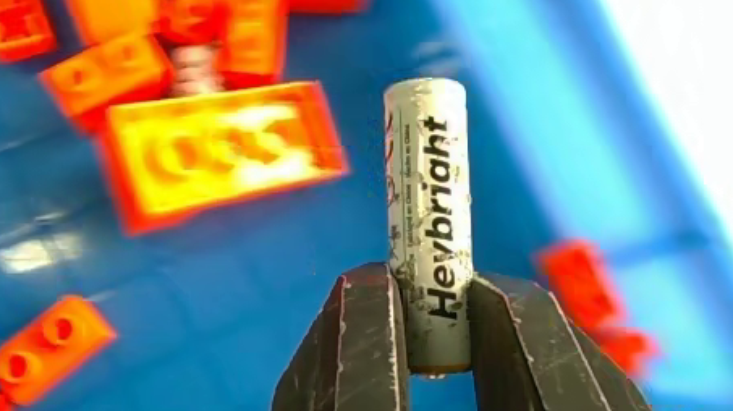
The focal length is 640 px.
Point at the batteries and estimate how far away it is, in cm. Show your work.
Location: (426, 196)
Edges: (423, 78), (435, 374)
Size in pixels = sqrt((435 - 423)^2 + (374 - 78)^2) = 296 px
Real size ≈ 5.0 cm
Distance from the camera = focal length * real size / size in pixels = 640 * 5.0 / 296 = 10.8 cm
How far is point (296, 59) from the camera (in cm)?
20.3
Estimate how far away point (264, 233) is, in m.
0.194
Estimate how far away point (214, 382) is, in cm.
18.5
